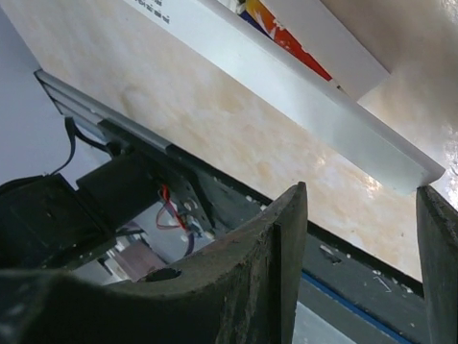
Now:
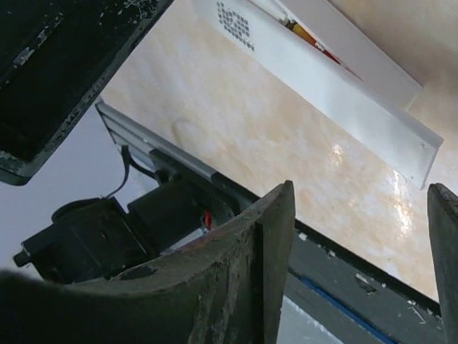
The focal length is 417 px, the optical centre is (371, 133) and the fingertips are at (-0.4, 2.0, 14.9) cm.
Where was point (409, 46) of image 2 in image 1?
[364, 9]
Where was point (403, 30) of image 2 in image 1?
out of view
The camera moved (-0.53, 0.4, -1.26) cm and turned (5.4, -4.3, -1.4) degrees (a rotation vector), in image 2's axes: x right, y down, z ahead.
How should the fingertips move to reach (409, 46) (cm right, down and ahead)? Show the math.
Match in image 1: (364, 9)
Lens distortion: small
Corrected for the turn = (364, 9) rotated by (-5.4, 4.3, 1.4) degrees = (398, 51)
Parallax in x = 398 - 409 = -11 px
Pixels from centre = 398 - 371 = 27 px
Depth = (focal length * move right - pixels from centre * move ahead) / parallax = (417 * (-0.53) - 27 * (-1.26)) / (-11) = (-221.01 - (-34.02)) / (-11) = -186.99 / (-11) = 17.0 cm
Right of the camera = (x - centre x) * depth / focal length = (409 - 371) * 17.0 / 417 = 1.5 cm
Down from the camera = (y - centre y) * depth / focal length = (46 - 133) * 17.0 / 417 = -3.5 cm
Offset = (right, down, depth) - fingertips = (1.5, -3.5, 17.0) - (-0.4, 2.0, 14.9) = (1.9, -5.5, 2.1) cm
If I closed now, would that point be between the fingertips? no
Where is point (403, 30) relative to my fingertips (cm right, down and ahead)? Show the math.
Match in image 1: out of view, so can't triangulate
Depth by eye ~ 16.2 cm
Right of the camera = (x - centre x) * depth / focal length = (403 - 371) * 16.2 / 417 = 1.2 cm
Down from the camera = (y - centre y) * depth / focal length = (30 - 133) * 16.2 / 417 = -4.0 cm
Offset = (right, down, depth) - fingertips = (1.2, -4.0, 16.2) - (-0.4, 2.0, 14.9) = (1.6, -6.0, 1.3) cm
If I closed now, would that point be between the fingertips? no
